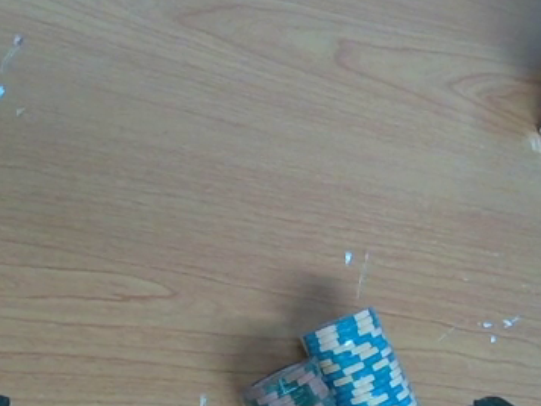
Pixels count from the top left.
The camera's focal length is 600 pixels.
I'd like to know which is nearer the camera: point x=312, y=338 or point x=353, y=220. Point x=312, y=338
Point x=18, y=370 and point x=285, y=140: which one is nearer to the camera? Point x=18, y=370
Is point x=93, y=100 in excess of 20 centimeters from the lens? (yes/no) Yes
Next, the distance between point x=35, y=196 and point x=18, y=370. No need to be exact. Roughly 8 centimeters
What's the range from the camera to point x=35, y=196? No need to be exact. Roughly 28 centimeters
